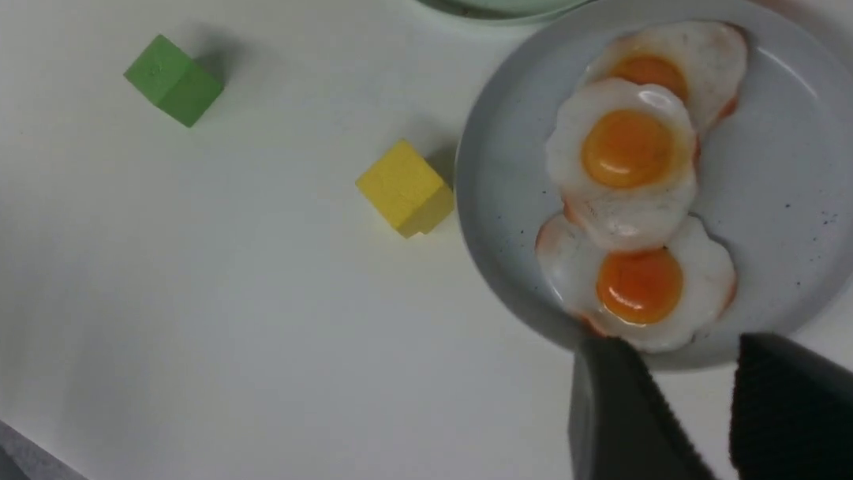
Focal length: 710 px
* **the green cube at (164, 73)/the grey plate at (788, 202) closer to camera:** the grey plate
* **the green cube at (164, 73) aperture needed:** 1.4 inches
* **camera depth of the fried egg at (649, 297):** 12.8 inches
